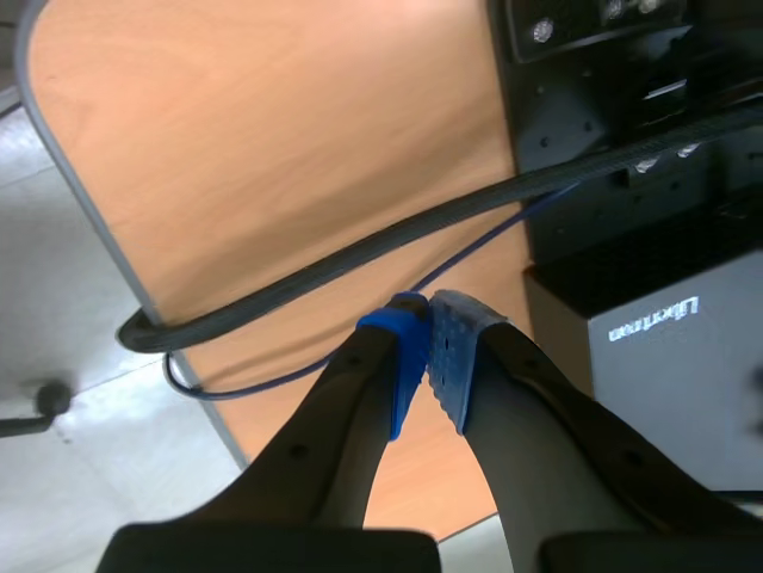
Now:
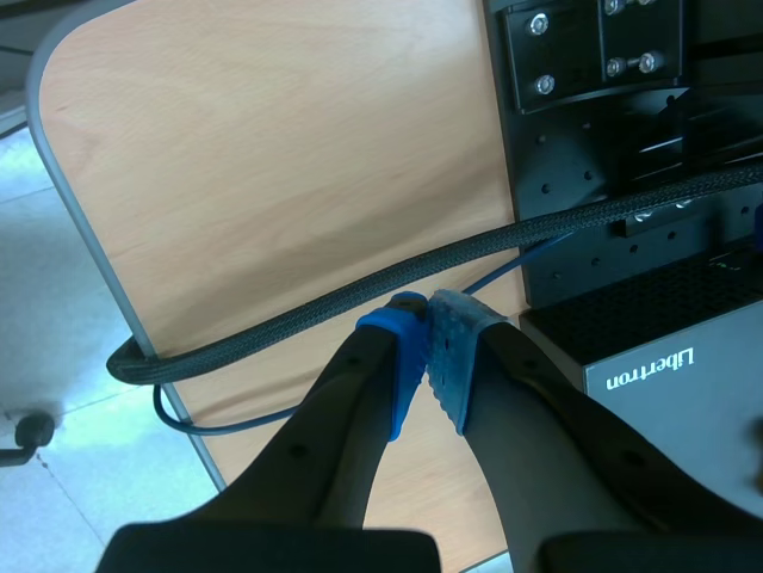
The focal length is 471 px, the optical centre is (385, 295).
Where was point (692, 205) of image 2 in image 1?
[695, 153]
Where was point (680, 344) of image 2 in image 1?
[683, 293]
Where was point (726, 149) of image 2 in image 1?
[731, 90]
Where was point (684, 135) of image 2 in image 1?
[687, 79]
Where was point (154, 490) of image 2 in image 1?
[173, 461]
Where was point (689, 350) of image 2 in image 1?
[693, 299]
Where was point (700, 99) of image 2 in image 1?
[703, 38]
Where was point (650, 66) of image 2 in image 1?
[650, 5]
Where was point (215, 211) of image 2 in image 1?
[213, 177]
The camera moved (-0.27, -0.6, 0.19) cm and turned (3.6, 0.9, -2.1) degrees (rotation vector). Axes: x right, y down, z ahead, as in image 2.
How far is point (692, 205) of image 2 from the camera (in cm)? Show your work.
Match in image 1: (695, 153)
Lens distortion: small
With the camera's turn undone = (695, 153) rotated by (-3.6, -0.9, 2.1) degrees = (684, 197)
Shift in x = 684 - 692 = -8 px, too small to triangulate
Estimated depth ≈ 31.1 cm
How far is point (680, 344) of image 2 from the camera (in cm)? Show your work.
Match in image 1: (683, 293)
Lens distortion: small
With the camera's turn undone = (683, 293) rotated by (-3.6, -0.9, 2.1) degrees = (673, 333)
Shift in y = 333 - 344 = -11 px
Pixels from centre = 333 - 295 = 38 px
Depth = (focal length × move down - pixels from centre × move ahead) / shift = (471 × (-0.6) - 38 × 0.19) / (-11) = (-282.6 - 7.22) / (-11) = -289.82 / (-11) = 26.3 cm
